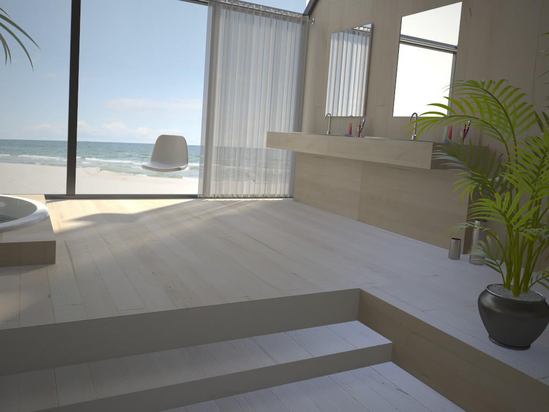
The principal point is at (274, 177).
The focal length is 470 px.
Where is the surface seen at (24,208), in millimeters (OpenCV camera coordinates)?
(-1798, 226, 3412)

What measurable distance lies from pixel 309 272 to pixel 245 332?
626mm

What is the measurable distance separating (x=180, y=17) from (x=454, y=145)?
13.9 m

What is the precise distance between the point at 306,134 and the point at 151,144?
11.1 m

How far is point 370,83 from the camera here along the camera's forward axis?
4503 millimetres

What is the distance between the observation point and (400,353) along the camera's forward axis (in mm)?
2181

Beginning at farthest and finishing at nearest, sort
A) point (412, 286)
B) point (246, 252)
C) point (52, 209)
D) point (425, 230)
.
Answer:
point (52, 209) > point (425, 230) > point (246, 252) > point (412, 286)

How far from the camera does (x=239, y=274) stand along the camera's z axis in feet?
8.36

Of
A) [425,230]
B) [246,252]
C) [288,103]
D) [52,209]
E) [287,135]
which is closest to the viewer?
[246,252]

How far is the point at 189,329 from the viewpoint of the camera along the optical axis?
6.67ft

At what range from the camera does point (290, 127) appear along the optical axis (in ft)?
18.0

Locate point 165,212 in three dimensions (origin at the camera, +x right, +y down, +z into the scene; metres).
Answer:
(-0.96, 0.31, 4.19)

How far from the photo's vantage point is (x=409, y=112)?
13.3ft

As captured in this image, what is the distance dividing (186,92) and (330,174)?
1095 cm

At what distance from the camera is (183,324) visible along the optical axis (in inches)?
79.5

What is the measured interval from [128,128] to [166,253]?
12429 mm

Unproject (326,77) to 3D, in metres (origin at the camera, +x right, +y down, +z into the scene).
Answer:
(0.57, -1.09, 5.16)

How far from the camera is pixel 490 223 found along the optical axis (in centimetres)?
333

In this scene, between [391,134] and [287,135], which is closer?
[391,134]

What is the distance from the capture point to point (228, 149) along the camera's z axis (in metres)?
5.13

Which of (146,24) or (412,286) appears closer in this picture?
(412,286)

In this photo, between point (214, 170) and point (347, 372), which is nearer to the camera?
point (347, 372)

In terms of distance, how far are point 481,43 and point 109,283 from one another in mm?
2947
